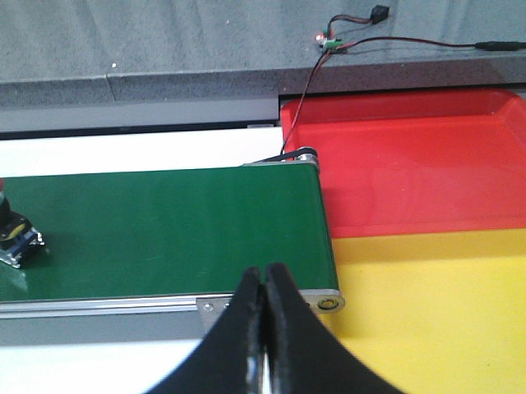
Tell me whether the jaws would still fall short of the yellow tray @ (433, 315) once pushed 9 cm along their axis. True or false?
true
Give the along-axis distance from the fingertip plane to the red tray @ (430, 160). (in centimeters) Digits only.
38.8
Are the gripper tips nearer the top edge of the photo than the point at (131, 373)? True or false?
true
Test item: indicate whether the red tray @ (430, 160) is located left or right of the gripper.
right
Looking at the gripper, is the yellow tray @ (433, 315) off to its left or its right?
right
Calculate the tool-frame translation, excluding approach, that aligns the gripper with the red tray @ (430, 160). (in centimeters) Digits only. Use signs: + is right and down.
20.5, 7.5
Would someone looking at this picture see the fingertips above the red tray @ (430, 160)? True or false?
false
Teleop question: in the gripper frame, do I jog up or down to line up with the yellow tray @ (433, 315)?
down
